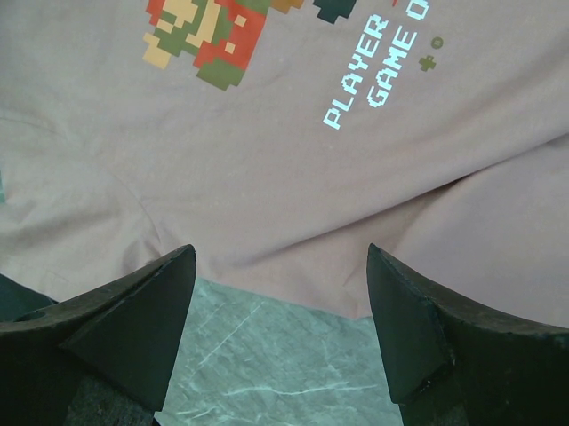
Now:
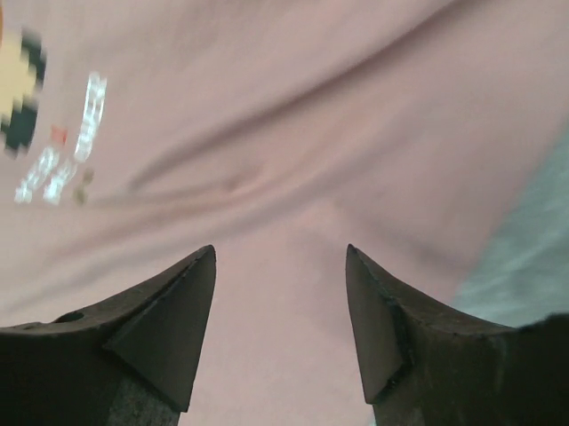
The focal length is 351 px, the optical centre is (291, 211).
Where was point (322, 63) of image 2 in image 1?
out of view
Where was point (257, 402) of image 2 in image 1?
hidden
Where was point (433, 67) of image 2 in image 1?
out of view
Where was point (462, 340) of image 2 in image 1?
on the gripper
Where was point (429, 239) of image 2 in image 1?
out of view
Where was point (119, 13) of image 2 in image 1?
out of view
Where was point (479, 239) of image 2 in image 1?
out of view
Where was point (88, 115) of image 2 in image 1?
out of view
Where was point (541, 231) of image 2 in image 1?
out of view
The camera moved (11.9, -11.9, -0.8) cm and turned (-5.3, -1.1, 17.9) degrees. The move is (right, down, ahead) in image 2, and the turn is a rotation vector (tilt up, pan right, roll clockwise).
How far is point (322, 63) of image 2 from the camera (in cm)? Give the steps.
Match in image 1: out of view, so can't triangulate
Estimated depth ≈ 19.4 cm
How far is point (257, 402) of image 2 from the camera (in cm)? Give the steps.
Match in image 1: hidden, so can't triangulate
Estimated depth ≈ 27.3 cm
